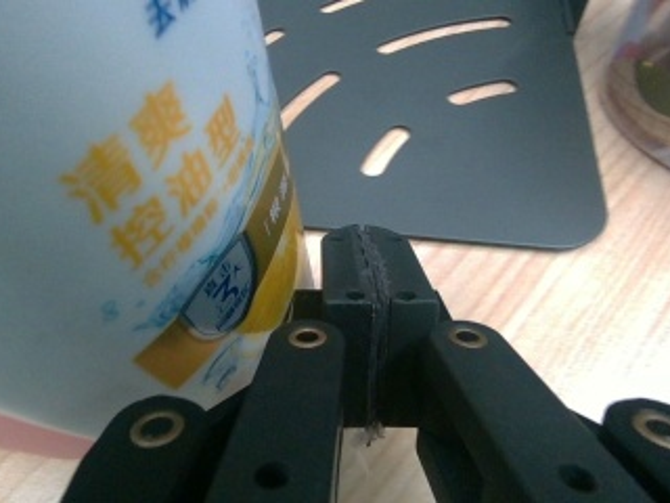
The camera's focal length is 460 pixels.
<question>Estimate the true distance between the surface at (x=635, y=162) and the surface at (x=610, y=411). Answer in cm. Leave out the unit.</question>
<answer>11.6</answer>
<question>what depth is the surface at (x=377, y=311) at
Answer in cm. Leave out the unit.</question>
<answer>7.9</answer>
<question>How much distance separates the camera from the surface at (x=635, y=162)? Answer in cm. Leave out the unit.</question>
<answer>14.7</answer>
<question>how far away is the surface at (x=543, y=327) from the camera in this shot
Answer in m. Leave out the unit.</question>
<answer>0.120</answer>
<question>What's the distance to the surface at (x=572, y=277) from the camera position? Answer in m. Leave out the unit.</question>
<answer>0.127</answer>
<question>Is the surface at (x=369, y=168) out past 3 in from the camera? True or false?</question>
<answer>True.</answer>
